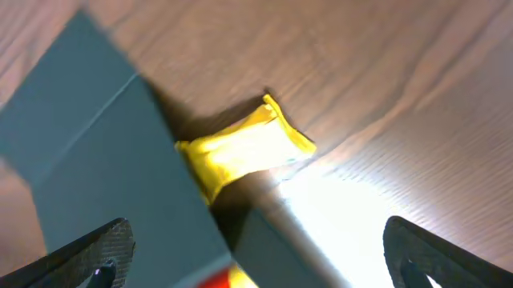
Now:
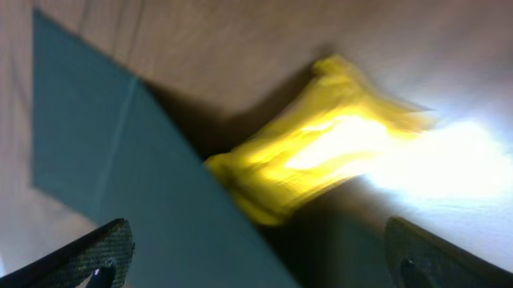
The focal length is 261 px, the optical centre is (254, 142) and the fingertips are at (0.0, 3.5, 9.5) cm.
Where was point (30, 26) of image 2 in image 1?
[69, 17]
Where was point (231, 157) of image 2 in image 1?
[192, 144]
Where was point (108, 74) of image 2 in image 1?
[118, 64]
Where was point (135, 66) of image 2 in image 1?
[142, 65]
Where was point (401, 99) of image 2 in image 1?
[300, 131]
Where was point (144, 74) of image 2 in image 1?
[146, 72]
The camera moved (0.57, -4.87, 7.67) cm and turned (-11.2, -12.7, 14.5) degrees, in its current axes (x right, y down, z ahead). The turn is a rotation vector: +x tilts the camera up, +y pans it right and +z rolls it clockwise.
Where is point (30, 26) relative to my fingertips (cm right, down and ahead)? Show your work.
In image 1: (69, 17)
Lens distortion: small
Corrected for the turn = (69, 17) rotated by (11.2, 12.7, -14.5) degrees = (103, 14)
Shift in x = 103 - 30 = 73 px
Pixels from centre = 103 - 254 = -151 px
Depth = (focal length * move right - pixels from centre * move ahead) / shift = (261 * 0.57 - (-151) * 7.67) / 73 = (148.77 - (-1158.17)) / 73 = 1306.94 / 73 = 17.9 cm
Right of the camera: about -15.5 cm
Down from the camera: about -8.1 cm
Offset = (right, down, depth) - fingertips = (-15.5, -8.1, 17.9) - (0.0, 3.5, 9.5) = (-15.5, -11.6, 8.4) cm
Would closing now pinch that exact spot? no
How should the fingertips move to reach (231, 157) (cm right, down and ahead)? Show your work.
In image 1: (192, 144)
Lens distortion: small
Corrected for the turn = (192, 144) rotated by (11.2, 12.7, -14.5) degrees = (246, 102)
Shift in y = 102 - 157 = -55 px
Pixels from centre = 102 - 142 = -40 px
Depth = (focal length * move down - pixels from centre * move ahead) / shift = (261 * (-4.87) - (-40) * 7.67) / (-55) = (-1271.07 - (-306.8)) / (-55) = -964.27 / (-55) = 17.5 cm
Right of the camera = (x - centre x) * depth / focal length = (231 - 254) * 17.5 / 261 = -1.5 cm
Down from the camera = (y - centre y) * depth / focal length = (157 - 142) * 17.5 / 261 = 1.0 cm
Offset = (right, down, depth) - fingertips = (-1.5, 1.0, 17.5) - (0.0, 3.5, 9.5) = (-1.5, -2.5, 8.0) cm
Would closing now pinch that exact spot? no
